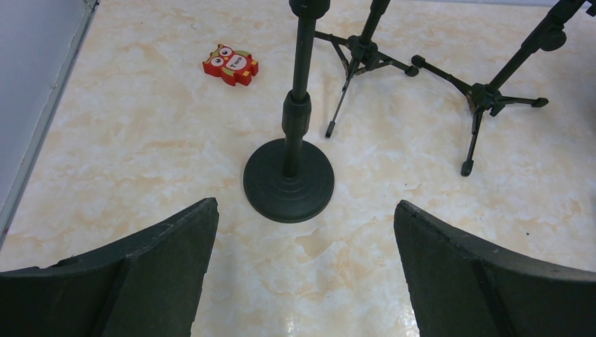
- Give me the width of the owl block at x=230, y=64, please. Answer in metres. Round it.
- 0.07 metres
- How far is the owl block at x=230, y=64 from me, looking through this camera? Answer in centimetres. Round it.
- 43 centimetres
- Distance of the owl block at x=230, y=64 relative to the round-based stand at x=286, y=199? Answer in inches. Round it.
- 9 inches
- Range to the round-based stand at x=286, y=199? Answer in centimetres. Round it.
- 35 centimetres
